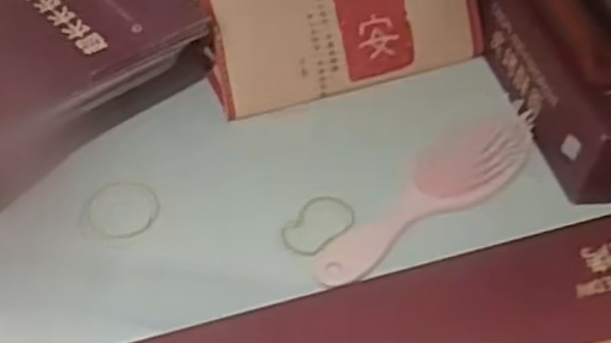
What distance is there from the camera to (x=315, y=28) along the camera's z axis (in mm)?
596

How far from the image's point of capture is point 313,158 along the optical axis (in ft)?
1.862

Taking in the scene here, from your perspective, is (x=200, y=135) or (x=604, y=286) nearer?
(x=604, y=286)

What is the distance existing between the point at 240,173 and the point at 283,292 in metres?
0.096

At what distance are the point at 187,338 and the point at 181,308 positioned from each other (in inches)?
0.85

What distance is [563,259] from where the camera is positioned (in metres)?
0.514

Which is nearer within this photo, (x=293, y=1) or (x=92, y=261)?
(x=92, y=261)

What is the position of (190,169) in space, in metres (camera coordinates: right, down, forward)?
(-0.074, -0.002, 0.556)

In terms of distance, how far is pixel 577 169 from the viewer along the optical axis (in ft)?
1.765

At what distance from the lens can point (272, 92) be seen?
59.5 centimetres

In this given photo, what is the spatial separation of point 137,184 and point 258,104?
0.104 meters

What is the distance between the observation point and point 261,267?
0.506 meters

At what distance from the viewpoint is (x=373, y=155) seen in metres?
0.570

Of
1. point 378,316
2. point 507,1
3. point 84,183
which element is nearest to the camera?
point 378,316

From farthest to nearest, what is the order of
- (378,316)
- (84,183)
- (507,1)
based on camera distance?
1. (507,1)
2. (84,183)
3. (378,316)

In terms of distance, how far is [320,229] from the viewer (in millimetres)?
526

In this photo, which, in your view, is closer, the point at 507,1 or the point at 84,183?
the point at 84,183

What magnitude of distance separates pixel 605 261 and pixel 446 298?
0.098m

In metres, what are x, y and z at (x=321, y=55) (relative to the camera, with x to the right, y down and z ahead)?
(0.011, -0.080, 0.599)

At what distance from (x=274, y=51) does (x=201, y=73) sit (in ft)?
0.199

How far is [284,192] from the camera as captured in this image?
21.52 inches

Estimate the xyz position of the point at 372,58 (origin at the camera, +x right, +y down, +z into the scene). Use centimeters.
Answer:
(4.6, -7.8, 61.0)

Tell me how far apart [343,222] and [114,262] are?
0.461ft
